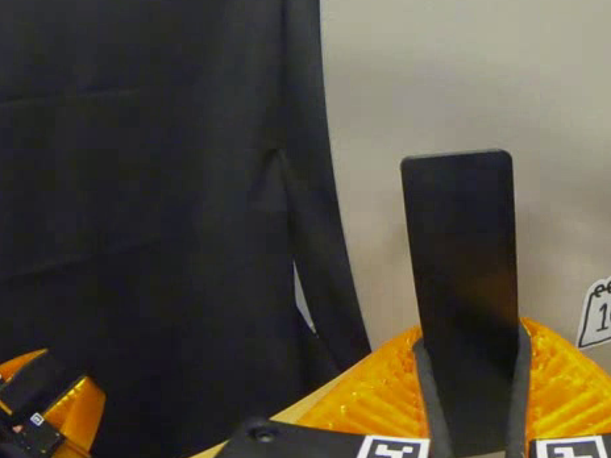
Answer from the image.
the depth at the handle at (461,255)?
Options: 9 inches | 4 inches | 2 inches
-> 4 inches
Say which is more distant from the camera: the cabinet door at (609,99) or the point at (258,15).
Options: the point at (258,15) | the cabinet door at (609,99)
-> the point at (258,15)
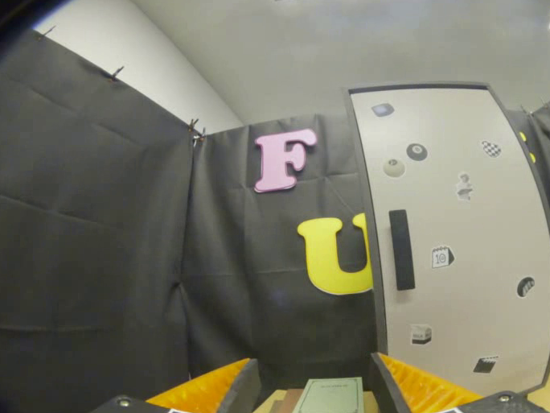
the depth at the cabinet at (456,245)?
Options: 9 inches | 14 inches | 6 inches
-> 14 inches
Say which is more distant from the camera: the dark vertical handle at (401,250) or the point at (146,78).
Options: the dark vertical handle at (401,250) | the point at (146,78)
-> the point at (146,78)
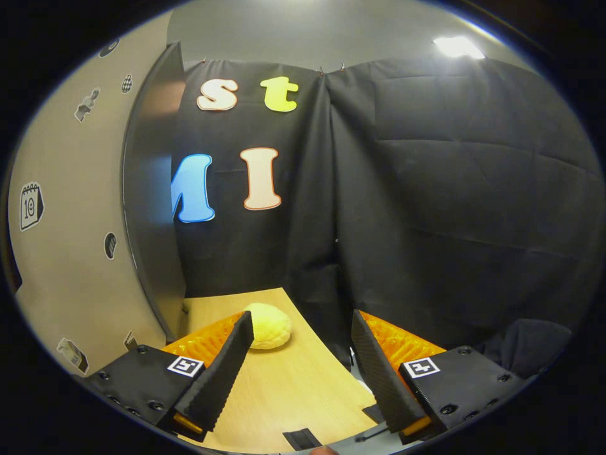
the depth at the point at (421,228)?
Options: 73 inches | 42 inches | 14 inches | 24 inches
-> 24 inches
Say which is more distant from the camera: the point at (277,265) or the dark cabinet door at (150,207).
Options: the dark cabinet door at (150,207) | the point at (277,265)
-> the point at (277,265)
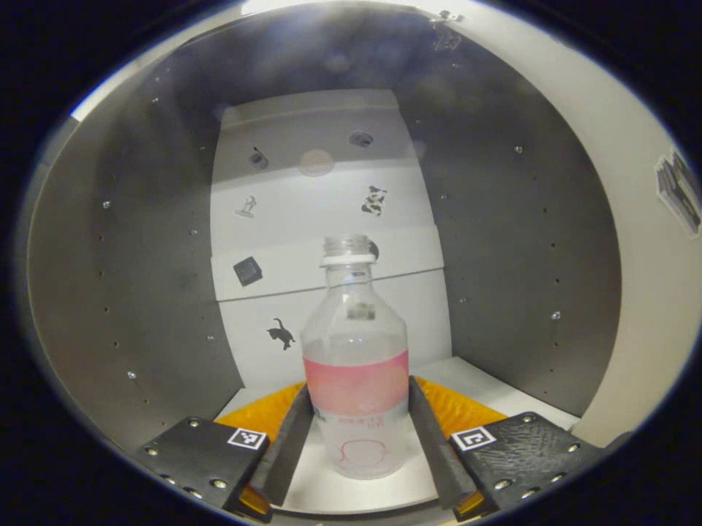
the depth at the white back panel at (326,204)?
Options: 7 inches | 27 inches | 14 inches | 4 inches
-> 14 inches
Say which is more distant from the camera: the point at (265,193) or the white floor at (480,380).
Options: the point at (265,193) | the white floor at (480,380)
-> the point at (265,193)
